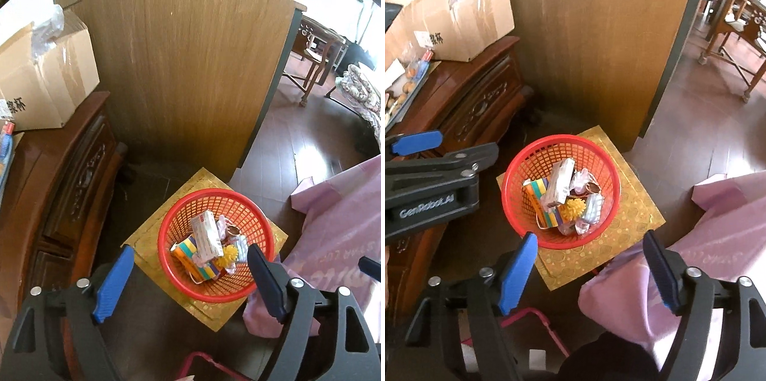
Input: Calculate the distance from the white carton @ (561, 180) to the yellow spiky ball @ (576, 207).
[A] 6.0 cm
[B] 3.5 cm
[C] 2.0 cm
Output: A
Input: dist the gold board @ (633, 201) to the pink cloth @ (745, 228)?
[A] 63.9 cm
[B] 44.5 cm
[C] 31.0 cm
[D] 21.6 cm
Output: C
Input: Work out how far the dark wooden cabinet @ (472, 104) is from the camera's viewpoint.
[A] 23.6 cm
[B] 41.4 cm
Output: B
Input: If you stretched a string from the spot at (640, 277) straight to the striped box @ (540, 197), how long would it be?
[A] 25.0 cm
[B] 15.2 cm
Output: A
Input: In this picture, how far from the camera is the spot at (726, 220)?
[A] 36.2 cm
[B] 51.1 cm
Output: A
Input: Find the depth of the pink cloth @ (745, 228).
[A] 22.0 cm
[B] 15.1 cm
Output: A
Input: Distance of the striped box @ (540, 197) from the lens?
[A] 23.4 cm
[B] 39.7 cm
[C] 8.2 cm
[D] 13.8 cm
Output: B
Input: How far off is the dark wooden cabinet @ (472, 104) from the spot at (629, 48)?
[A] 81.5 cm
[B] 41.7 cm
[C] 159.7 cm
[D] 312.6 cm
Output: B
